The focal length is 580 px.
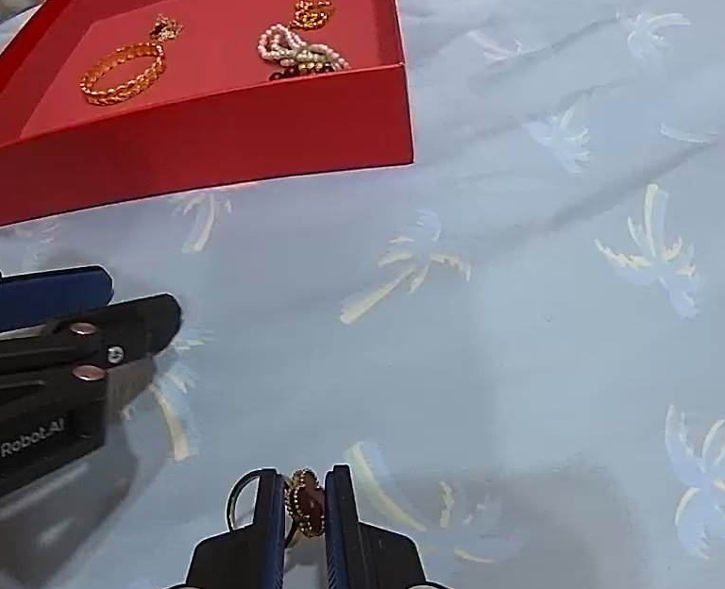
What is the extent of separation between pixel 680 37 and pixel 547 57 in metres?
0.085

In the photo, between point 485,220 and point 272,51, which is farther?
point 272,51

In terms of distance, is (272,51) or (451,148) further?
(272,51)

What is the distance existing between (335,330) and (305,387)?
0.022 metres

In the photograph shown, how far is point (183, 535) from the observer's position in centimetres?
14.0

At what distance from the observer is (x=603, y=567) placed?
0.399ft

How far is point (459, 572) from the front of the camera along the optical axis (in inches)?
4.97

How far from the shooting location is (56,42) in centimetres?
35.2

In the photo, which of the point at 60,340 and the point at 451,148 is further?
the point at 451,148

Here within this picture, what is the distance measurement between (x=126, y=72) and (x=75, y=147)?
0.137m

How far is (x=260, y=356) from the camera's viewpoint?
0.180 meters

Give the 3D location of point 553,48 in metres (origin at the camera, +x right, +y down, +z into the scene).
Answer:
(0.103, -0.132, 0.282)

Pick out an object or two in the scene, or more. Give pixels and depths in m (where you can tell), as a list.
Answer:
- dark red stone [305, 506]
- tray [208, 141]: 0.227 m

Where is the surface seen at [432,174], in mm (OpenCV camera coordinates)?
(29, -49, 234)

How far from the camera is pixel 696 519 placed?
0.125 meters

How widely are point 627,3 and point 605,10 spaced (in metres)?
0.017

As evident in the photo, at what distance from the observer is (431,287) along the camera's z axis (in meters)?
0.189

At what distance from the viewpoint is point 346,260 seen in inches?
8.06
